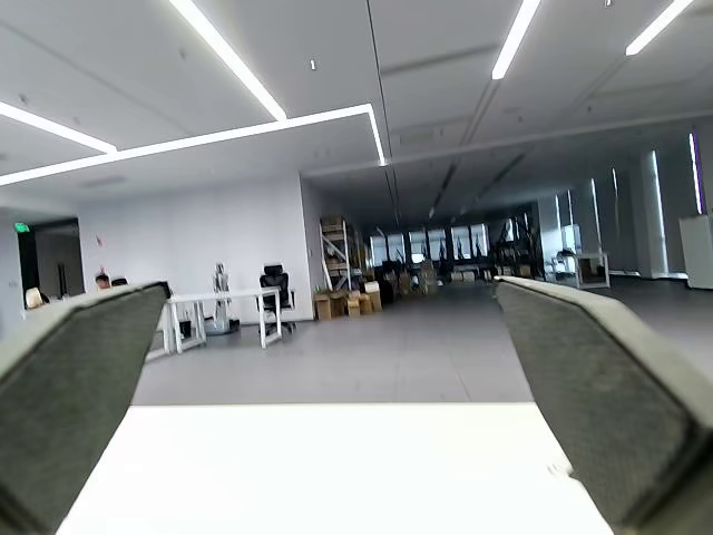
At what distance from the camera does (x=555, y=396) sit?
6.9 centimetres

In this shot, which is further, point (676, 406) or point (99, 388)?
point (99, 388)

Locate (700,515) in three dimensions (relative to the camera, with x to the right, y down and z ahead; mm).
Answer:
(45, 30, 42)

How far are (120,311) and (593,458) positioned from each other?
0.316ft

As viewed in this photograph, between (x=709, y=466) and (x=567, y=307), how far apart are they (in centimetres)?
2.9

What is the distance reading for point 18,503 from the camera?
1.90 inches

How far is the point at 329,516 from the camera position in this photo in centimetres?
31.4

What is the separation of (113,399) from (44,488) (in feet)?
0.064

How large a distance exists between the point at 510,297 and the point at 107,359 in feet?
0.306

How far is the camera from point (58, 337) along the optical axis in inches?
2.15

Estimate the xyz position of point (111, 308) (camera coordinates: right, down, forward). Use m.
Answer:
(-0.050, 0.005, 0.070)

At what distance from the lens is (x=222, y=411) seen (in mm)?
563

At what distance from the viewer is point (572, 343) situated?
2.45 inches

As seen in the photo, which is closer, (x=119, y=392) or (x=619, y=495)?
(x=619, y=495)

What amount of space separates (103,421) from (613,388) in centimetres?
9.2

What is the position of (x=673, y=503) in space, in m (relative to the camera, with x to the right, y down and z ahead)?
(0.043, 0.030, 0.045)

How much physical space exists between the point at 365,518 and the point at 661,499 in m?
0.322

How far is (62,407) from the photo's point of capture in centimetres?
5.7

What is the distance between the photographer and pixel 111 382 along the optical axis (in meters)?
0.070

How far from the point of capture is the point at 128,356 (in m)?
0.076
